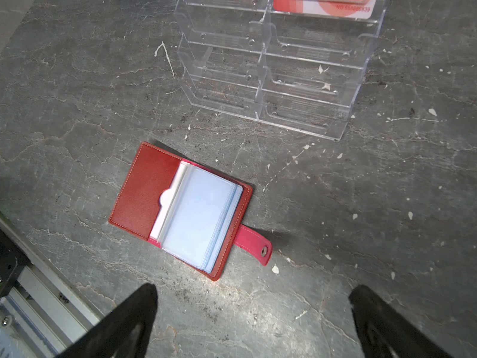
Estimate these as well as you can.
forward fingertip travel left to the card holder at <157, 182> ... 16.2 centimeters
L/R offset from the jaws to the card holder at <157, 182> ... 11.9 centimeters to the left
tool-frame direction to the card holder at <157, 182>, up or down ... down
